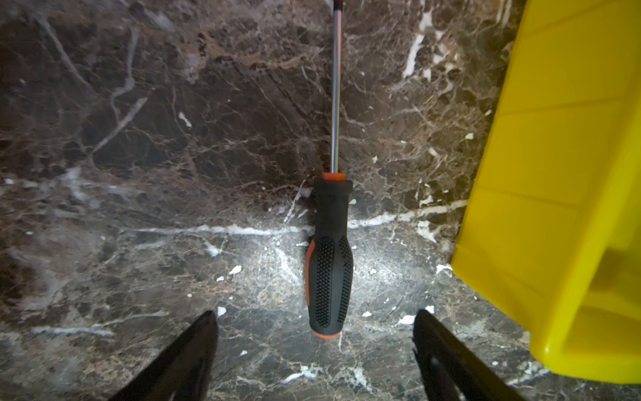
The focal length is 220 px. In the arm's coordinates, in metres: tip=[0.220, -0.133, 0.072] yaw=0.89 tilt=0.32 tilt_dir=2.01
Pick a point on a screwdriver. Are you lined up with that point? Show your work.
Screwdriver: at (330, 256)
Where the gripper would land: (301, 267)
Error right in the picture ≈ 0.015 m
Error up in the picture ≈ 0.011 m
Picture right, in the arm's axes = (cos(yaw), sin(yaw)) = (cos(0.89), sin(0.89)) = (0.629, 0.777)
Picture up, in the arm's axes = (-sin(yaw), cos(yaw)) = (-0.777, 0.629)
Move = error right × picture right + error up × picture up = 0.015 × (0.629, 0.777) + 0.011 × (-0.777, 0.629) = (0.001, 0.019) m
Target = tip + move = (0.220, -0.133) + (0.001, 0.019) = (0.221, -0.114) m
Distance to move = √(0.001² + 0.019²) = 0.019 m
Lined up (within 0.02 m)? 0.019 < 0.02, so yes
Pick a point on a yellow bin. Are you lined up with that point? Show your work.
Yellow bin: at (555, 174)
Where the gripper would land: (301, 267)
Error right in the picture ≈ 0.123 m
Error up in the picture ≈ 0.056 m
Picture right, in the arm's axes = (cos(yaw), sin(yaw)) = (cos(0.89), sin(0.89)) = (0.629, 0.777)
Picture up, in the arm's axes = (-sin(yaw), cos(yaw)) = (-0.777, 0.629)
Move = error right × picture right + error up × picture up = 0.123 × (0.629, 0.777) + 0.056 × (-0.777, 0.629) = (0.034, 0.131) m
Target = tip + move = (0.220, -0.133) + (0.034, 0.131) = (0.254, -0.002) m
Distance to move = √(0.034² + 0.131²) = 0.135 m
Lined up (within 0.02 m)? 0.135 ≥ 0.02, so no
